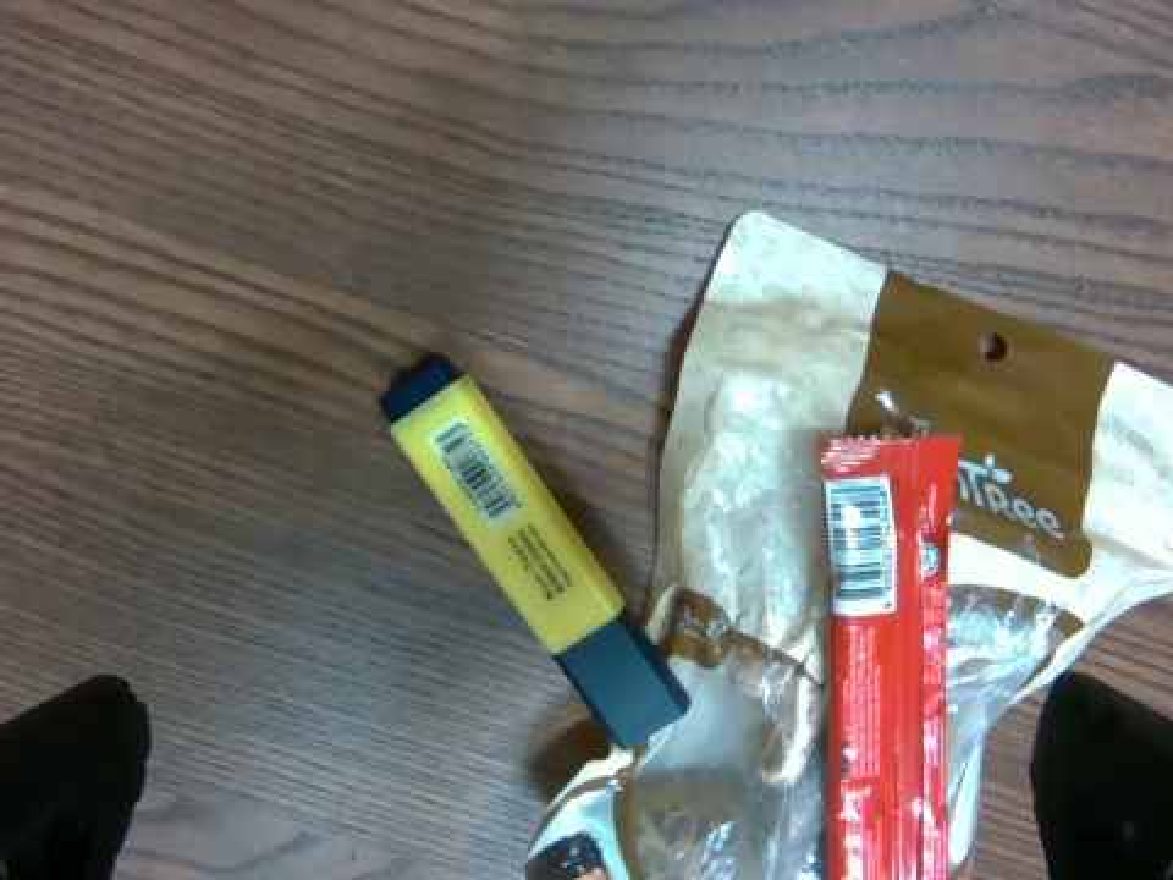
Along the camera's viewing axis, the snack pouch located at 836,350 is 20 centimeters out.
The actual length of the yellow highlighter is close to 12 centimeters.
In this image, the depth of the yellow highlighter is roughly 20 centimeters.
